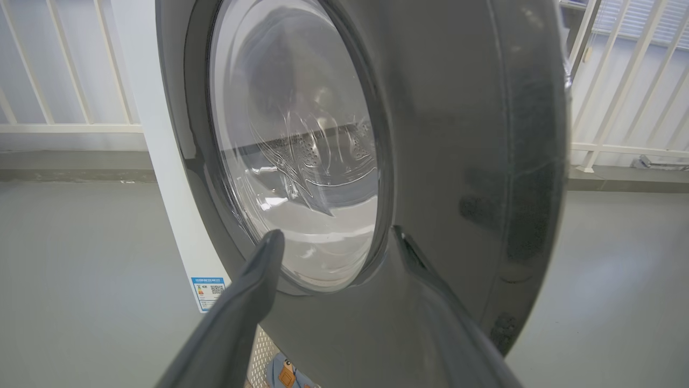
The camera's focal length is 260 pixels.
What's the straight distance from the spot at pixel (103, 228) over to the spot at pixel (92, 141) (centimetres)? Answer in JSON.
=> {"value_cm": 62.6}
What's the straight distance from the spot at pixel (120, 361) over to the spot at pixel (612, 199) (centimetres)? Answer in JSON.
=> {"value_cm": 202.2}
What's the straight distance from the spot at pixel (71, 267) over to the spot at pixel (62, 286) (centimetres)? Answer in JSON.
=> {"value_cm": 7.9}
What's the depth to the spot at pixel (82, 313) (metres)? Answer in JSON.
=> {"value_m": 0.587}
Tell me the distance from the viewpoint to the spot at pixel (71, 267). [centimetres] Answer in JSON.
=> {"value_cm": 70.7}
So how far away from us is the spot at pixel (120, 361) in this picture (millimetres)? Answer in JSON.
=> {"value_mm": 500}
